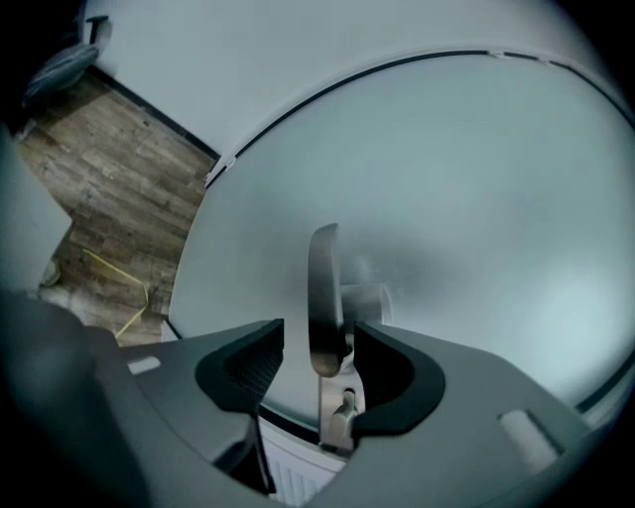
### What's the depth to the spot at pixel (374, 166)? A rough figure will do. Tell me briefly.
Relative to the camera, the spot at pixel (374, 166) sits at a depth of 8 in.

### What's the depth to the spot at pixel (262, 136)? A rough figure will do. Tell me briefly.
Relative to the camera, the spot at pixel (262, 136) sits at a depth of 22 in.

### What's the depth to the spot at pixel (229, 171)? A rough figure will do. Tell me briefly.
Relative to the camera, the spot at pixel (229, 171) sits at a depth of 25 in.

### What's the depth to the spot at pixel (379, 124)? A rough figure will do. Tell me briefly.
Relative to the camera, the spot at pixel (379, 124) sits at a depth of 9 in.

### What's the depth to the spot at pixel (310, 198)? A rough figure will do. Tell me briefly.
Relative to the camera, the spot at pixel (310, 198) sits at a depth of 10 in.

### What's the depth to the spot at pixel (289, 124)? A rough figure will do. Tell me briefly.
Relative to the camera, the spot at pixel (289, 124) sits at a depth of 17 in.

